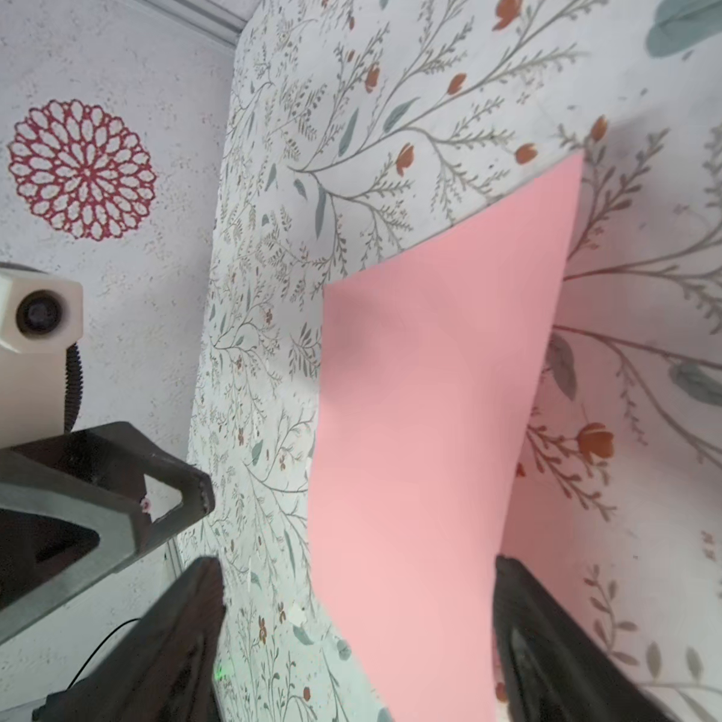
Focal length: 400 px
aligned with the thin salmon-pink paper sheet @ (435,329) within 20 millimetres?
no
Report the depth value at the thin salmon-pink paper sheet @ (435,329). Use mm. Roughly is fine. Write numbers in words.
one hundred ninety-three millimetres
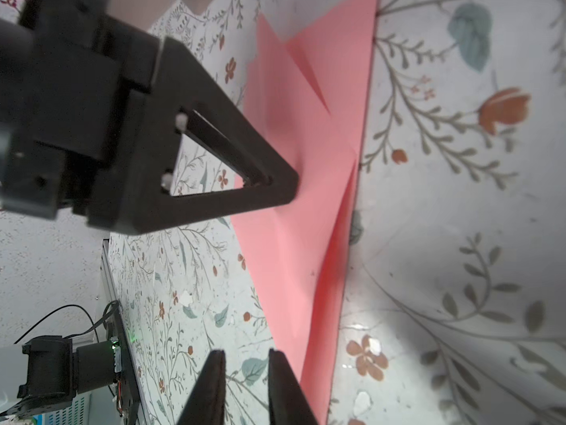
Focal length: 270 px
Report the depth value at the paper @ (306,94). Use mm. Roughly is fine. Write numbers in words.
one hundred forty millimetres
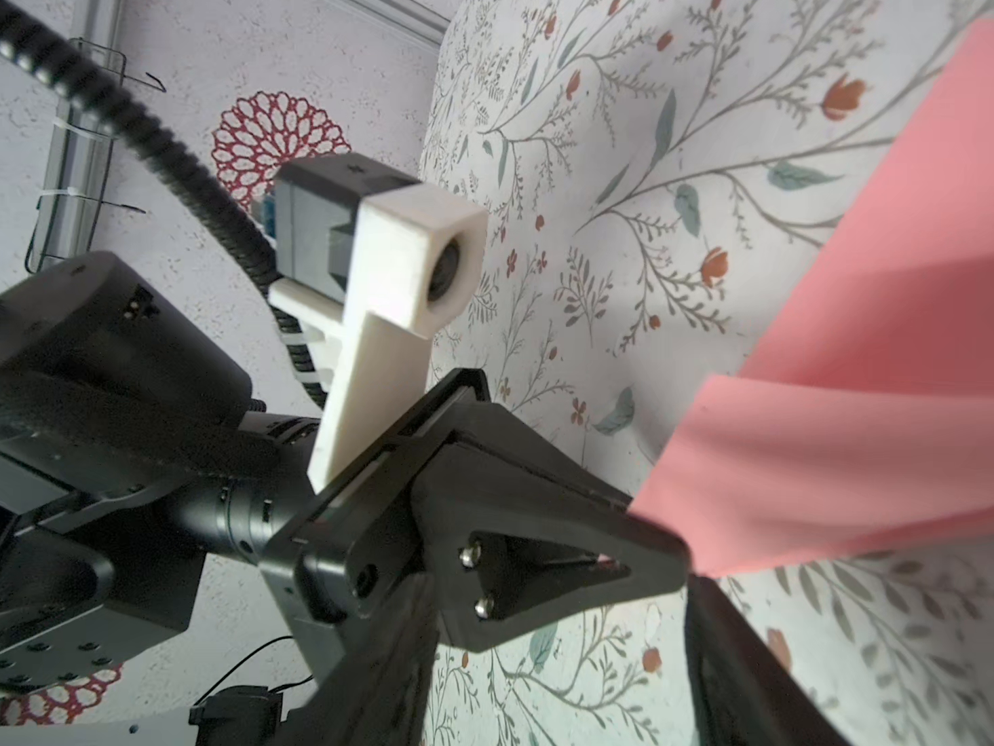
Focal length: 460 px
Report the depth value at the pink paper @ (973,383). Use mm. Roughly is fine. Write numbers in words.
eighty-seven millimetres
